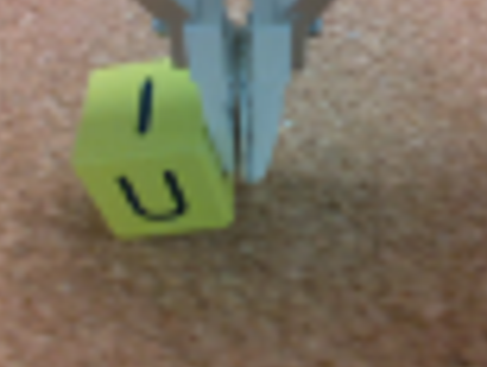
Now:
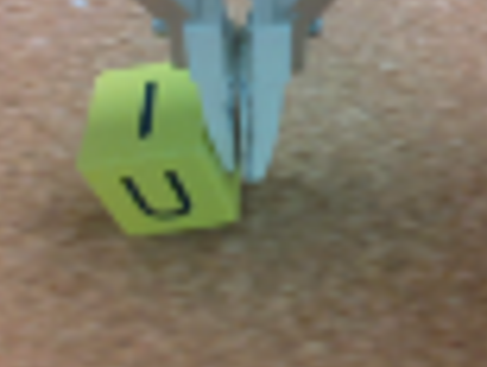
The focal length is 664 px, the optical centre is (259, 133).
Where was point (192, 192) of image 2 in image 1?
moved
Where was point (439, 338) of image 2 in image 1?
[25, 320]
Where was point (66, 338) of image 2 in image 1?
out of view
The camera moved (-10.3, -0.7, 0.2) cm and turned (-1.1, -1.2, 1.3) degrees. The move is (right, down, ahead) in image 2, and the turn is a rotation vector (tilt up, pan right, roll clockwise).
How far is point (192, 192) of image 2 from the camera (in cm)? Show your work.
Same point in image 1: it moved, so can't triangulate
Depth: about 19.3 cm
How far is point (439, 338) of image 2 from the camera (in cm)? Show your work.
Same point in image 1: (25, 320)
Lens distortion: small
Corrected for the turn = (25, 320) rotated by (1.1, 1.2, -1.3) degrees = (46, 310)
Parallax in x = 46 - 439 = -393 px
Pixels from centre = 46 - 259 = -213 px
Depth = (focal length * move right - pixels from centre * move ahead) / parallax = (664 * (-10.3) - (-213) * 0.2) / (-393) = (-6839.2 - (-42.6)) / (-393) = -6796.6 / (-393) = 17.3 cm
